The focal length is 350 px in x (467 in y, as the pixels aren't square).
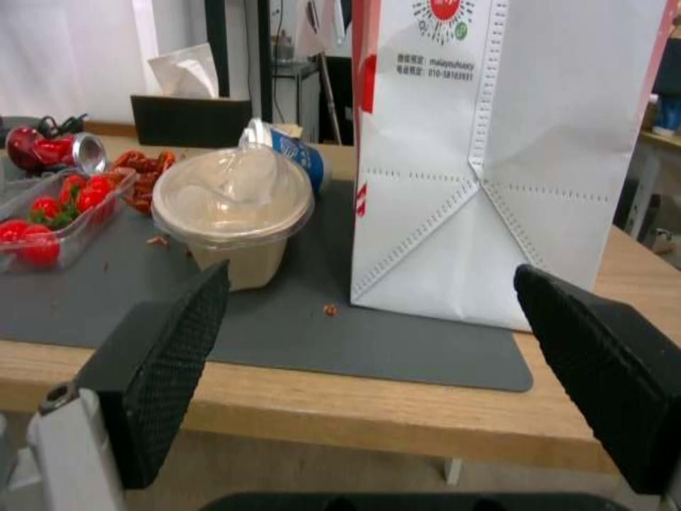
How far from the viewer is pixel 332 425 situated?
226 millimetres

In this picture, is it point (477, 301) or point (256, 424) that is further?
point (477, 301)

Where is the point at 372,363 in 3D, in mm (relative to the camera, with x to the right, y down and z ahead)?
(23, 61, 261)

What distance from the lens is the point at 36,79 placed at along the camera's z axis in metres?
0.839

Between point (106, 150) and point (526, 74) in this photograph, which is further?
point (106, 150)

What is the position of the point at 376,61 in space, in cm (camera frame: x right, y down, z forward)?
(2.5, -10.8, 25.3)

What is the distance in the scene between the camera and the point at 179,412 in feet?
0.303

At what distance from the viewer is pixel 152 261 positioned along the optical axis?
0.371 metres

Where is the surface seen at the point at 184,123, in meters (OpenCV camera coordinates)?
(-0.340, -0.217, 0.742)

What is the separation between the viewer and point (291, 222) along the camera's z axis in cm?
30.5

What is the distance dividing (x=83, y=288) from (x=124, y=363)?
0.317 meters

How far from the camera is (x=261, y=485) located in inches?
40.69

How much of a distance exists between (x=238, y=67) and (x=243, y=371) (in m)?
1.028

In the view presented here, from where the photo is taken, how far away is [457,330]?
0.296 metres

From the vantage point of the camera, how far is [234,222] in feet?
0.929

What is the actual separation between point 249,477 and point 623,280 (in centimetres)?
102.1

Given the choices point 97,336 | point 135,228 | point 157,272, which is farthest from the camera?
point 135,228

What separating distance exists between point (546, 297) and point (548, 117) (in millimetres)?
188

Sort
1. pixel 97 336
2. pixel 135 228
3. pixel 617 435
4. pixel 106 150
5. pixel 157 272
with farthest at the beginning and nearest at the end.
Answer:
pixel 106 150 → pixel 135 228 → pixel 157 272 → pixel 97 336 → pixel 617 435

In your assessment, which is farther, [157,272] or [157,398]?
[157,272]

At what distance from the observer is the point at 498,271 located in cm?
28.5

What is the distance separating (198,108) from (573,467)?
2.510 ft

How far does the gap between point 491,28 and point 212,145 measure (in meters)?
0.654
